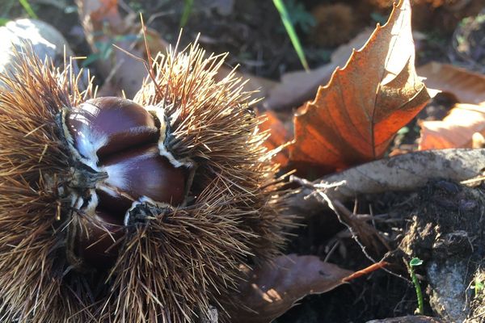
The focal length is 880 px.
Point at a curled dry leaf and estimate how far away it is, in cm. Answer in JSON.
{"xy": [453, 128], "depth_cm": 30.2}
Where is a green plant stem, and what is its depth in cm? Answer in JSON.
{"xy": [417, 289], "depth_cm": 26.9}
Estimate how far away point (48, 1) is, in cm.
38.7
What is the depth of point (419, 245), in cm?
27.8
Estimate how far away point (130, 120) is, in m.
0.261
